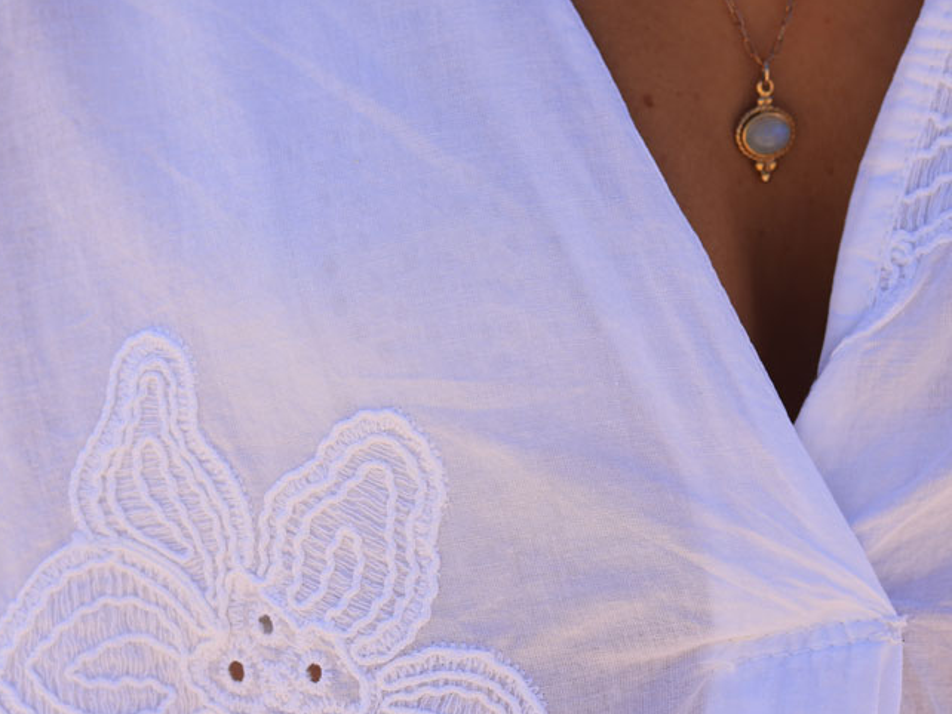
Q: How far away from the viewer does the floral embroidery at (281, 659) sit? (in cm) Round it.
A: roughly 38cm
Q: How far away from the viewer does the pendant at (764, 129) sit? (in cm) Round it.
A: roughly 42cm
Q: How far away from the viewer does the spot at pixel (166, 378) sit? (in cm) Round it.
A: roughly 38cm
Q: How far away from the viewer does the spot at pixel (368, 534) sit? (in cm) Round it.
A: roughly 38cm
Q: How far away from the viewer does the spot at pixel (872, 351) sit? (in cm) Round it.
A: roughly 39cm
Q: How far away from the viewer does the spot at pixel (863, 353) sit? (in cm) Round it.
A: roughly 39cm
